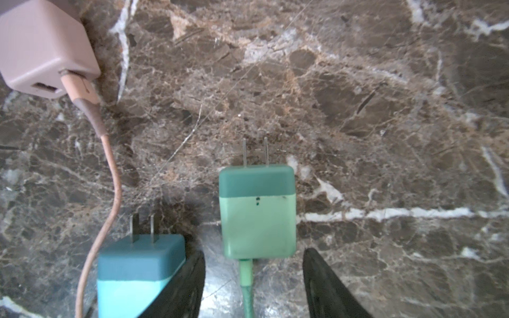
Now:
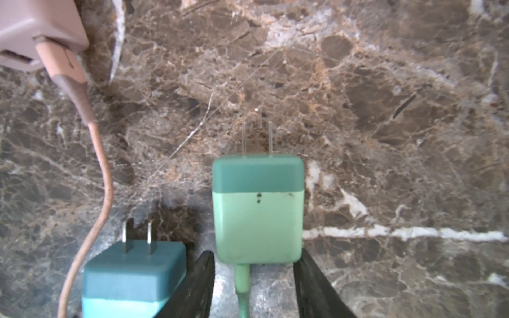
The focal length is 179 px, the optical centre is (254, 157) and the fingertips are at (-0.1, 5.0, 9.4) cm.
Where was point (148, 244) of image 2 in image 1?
[151, 233]
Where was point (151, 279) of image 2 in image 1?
[154, 262]
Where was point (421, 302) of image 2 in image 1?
[401, 279]
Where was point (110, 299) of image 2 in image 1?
[121, 280]
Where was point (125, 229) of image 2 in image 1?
[131, 224]
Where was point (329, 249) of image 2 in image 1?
[311, 233]
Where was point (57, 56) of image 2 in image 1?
[76, 84]
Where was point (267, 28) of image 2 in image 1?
[244, 49]
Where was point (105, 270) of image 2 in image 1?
[116, 256]
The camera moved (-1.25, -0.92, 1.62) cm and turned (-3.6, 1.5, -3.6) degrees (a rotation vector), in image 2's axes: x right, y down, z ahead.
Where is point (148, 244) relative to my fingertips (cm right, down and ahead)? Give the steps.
In image 1: (151, 233)
Lens distortion: small
With the camera's turn undone = (151, 233) rotated by (3.6, -1.5, 3.6) degrees = (143, 214)
Parallax in y = 214 − 244 = -30 px
Pixels from centre = 214 − 157 = 57 px
Depth = (focal length × move down − pixels from centre × move ahead) ÷ parallax = (179 × (-0.92) − 57 × 1.62) ÷ (-30) = (-164.68 − 92.34) ÷ (-30) = -257.02 ÷ (-30) = 8.6 cm
Right of the camera ≈ -5.1 cm
Down from the camera ≈ 3.9 cm
From the fingertips = (right, down, depth) − fingertips = (-5.1, 3.9, 8.6) − (-0.1, 5.0, 9.4) = (-5.0, -1.1, -0.8) cm
Would closing now pinch that exact spot? maybe
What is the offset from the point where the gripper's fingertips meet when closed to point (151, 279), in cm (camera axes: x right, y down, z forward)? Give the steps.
In image 1: (154, 262)
Lens distortion: small
With the camera's turn undone = (154, 262) rotated by (3.6, -1.5, 3.6) degrees = (145, 242)
Parallax in y = 242 − 279 = -37 px
Pixels from centre = 242 − 157 = 85 px
Depth = (focal length × move down − pixels from centre × move ahead) ÷ parallax = (179 × (-0.92) − 85 × 1.62) ÷ (-37) = (-164.68 − 137.7) ÷ (-37) = -302.38 ÷ (-37) = 8.2 cm
Right of the camera ≈ -4.7 cm
Down from the camera ≈ 5.3 cm
From the fingertips = (right, down, depth) − fingertips = (-4.7, 5.3, 8.2) − (-0.1, 5.0, 9.4) = (-4.6, 0.3, -1.2) cm
Would closing now pinch that exact spot? maybe
